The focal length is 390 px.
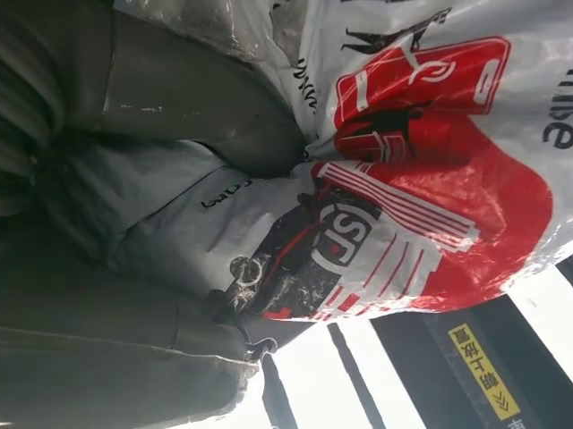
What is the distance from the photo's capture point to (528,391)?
299mm

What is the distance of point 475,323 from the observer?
12.88 inches

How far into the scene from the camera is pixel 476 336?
0.323 meters

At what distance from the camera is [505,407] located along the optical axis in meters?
0.298

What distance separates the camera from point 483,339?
321 mm

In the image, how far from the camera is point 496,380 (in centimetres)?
30.7

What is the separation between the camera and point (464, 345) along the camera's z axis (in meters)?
0.323

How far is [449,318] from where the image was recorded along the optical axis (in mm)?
334

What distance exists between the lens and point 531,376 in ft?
0.994
